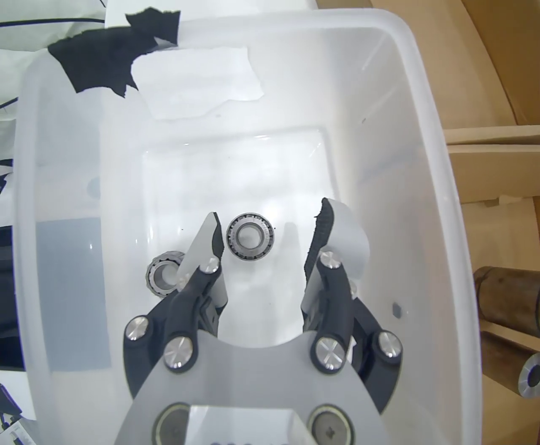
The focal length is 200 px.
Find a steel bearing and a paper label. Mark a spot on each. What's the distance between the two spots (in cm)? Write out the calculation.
Steel bearing: pixel (251, 237), depth ≈ 17.1 cm
Paper label: pixel (197, 81), depth ≈ 11.4 cm
Difference across the image ≈ 10.1 cm
Depth difference = 17.1 - 11.4 = 5.7 cm
Distance = sqrt(difference across the image^2 + depth difference^2) = sqrt(10.1^2 + 5.7^2) = 11.6 cm
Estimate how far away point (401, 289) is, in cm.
12.7
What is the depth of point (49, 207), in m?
0.393
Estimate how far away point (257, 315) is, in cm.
16.8
